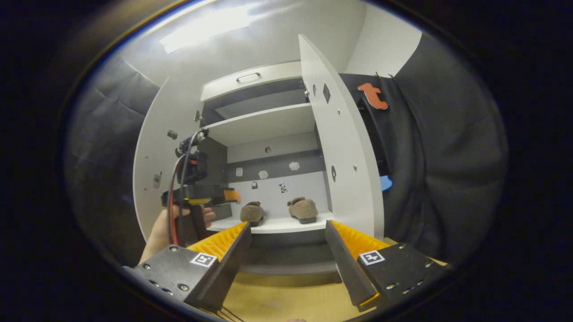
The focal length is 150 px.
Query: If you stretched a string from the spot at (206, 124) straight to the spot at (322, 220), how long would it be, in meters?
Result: My estimate is 0.643 meters.
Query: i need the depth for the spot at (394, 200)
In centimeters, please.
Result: Estimated at 66.5 centimeters.
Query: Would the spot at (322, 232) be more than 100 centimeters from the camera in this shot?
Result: No
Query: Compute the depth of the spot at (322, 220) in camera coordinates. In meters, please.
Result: Somewhere near 0.435 meters.
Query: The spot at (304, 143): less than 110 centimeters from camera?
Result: Yes
